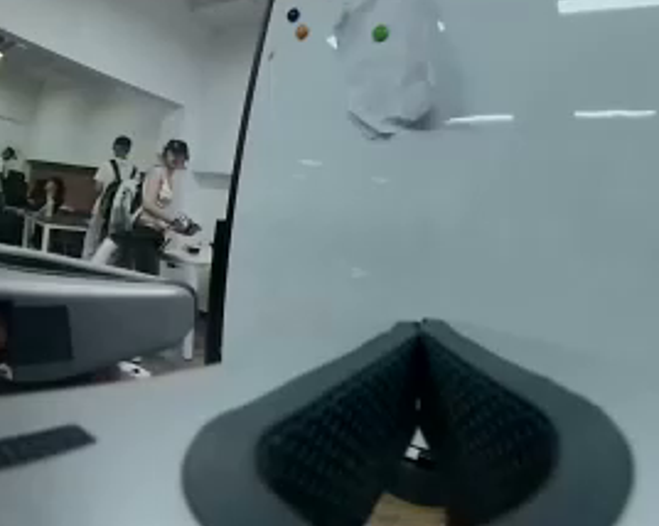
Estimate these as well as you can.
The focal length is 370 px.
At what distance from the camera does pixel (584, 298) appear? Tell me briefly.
43.3 cm or so.
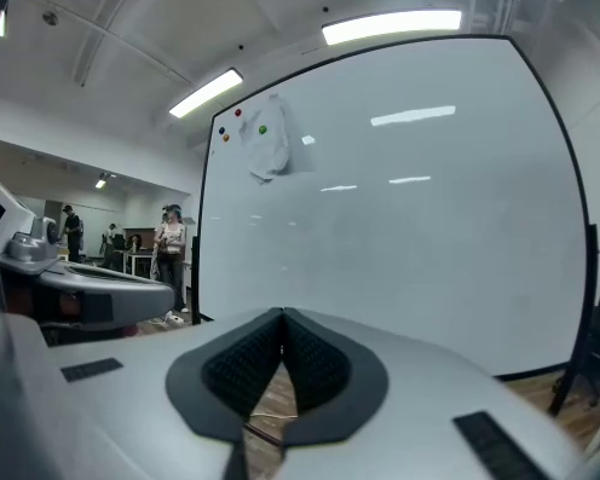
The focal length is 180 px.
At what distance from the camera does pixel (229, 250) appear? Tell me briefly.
59.9 cm or so.
